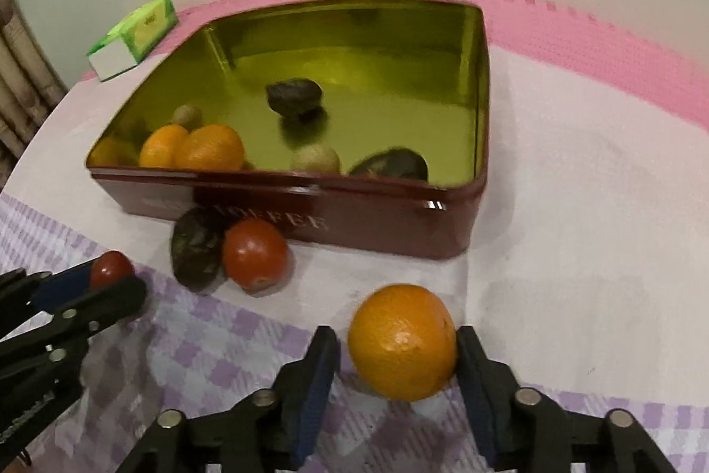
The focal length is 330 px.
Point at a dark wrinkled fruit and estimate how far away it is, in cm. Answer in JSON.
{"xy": [400, 162], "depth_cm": 13.6}
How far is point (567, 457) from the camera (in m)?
0.054
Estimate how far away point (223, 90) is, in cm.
22.7
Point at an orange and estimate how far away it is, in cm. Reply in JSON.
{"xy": [402, 347], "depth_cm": 9.9}
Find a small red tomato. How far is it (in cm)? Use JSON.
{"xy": [255, 256], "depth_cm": 13.0}
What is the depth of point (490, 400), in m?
0.078
